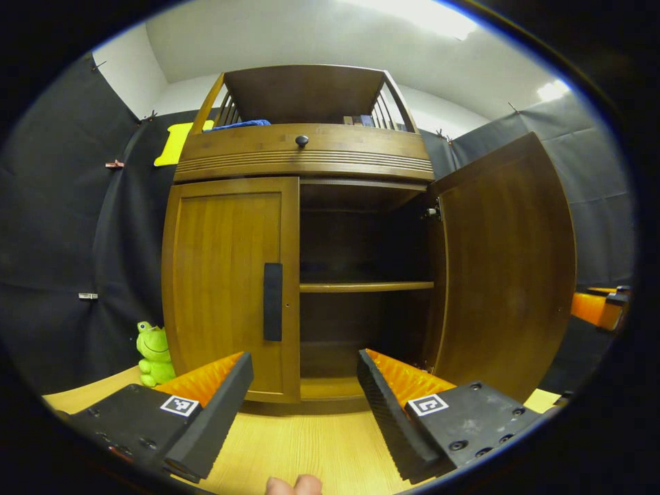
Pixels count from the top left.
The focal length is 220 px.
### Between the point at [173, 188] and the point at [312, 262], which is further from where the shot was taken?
The point at [312, 262].

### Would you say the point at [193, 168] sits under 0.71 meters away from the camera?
Yes.

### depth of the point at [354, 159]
0.417 meters.

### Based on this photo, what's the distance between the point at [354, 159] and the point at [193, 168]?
0.344 meters.

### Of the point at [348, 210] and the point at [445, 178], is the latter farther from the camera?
No.

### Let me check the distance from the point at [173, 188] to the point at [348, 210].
0.523 meters.

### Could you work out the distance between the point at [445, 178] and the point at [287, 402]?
0.619 meters.

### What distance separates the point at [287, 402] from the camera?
0.367 meters.

